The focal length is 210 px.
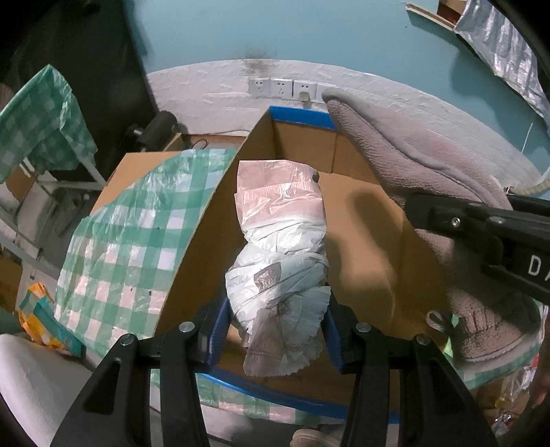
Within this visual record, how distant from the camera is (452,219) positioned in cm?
7.5

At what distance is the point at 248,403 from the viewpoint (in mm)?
184

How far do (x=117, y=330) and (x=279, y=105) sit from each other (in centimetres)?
86.6

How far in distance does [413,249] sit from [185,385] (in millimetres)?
267

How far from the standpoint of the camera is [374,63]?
1.563 feet

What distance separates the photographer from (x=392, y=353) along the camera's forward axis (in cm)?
6.3

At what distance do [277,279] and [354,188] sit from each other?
270 millimetres

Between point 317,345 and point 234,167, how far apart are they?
188 millimetres

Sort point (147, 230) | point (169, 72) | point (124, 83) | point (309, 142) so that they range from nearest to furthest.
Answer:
1. point (309, 142)
2. point (147, 230)
3. point (124, 83)
4. point (169, 72)

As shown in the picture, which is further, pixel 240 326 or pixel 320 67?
pixel 320 67

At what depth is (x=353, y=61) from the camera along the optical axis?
49.6 centimetres

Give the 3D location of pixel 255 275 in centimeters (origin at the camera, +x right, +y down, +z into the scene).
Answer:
(-0.9, 2.0, 9.7)

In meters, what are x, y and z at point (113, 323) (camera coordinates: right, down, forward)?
(-0.246, 0.141, 0.232)

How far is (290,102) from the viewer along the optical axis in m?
0.713

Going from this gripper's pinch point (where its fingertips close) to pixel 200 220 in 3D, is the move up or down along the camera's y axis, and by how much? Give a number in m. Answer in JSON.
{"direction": "up", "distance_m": 0.045}

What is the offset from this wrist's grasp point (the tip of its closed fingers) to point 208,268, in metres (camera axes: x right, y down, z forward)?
(-0.068, 0.003, 0.081)

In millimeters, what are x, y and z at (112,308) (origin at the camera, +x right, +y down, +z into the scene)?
(-254, 121, 245)

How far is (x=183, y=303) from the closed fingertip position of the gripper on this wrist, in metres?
0.099

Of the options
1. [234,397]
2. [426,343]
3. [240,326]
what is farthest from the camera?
[234,397]

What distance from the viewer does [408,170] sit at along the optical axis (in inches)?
3.62

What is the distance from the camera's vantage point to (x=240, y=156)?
224 millimetres

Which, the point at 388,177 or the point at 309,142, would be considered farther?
the point at 309,142

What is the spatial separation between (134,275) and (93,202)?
872mm

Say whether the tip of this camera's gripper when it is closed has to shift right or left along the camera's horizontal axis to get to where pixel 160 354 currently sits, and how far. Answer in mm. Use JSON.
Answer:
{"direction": "left", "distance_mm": 40}

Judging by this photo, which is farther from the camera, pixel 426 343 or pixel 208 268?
pixel 208 268

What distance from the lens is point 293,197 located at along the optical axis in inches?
4.42

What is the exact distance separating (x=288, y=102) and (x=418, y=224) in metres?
0.795
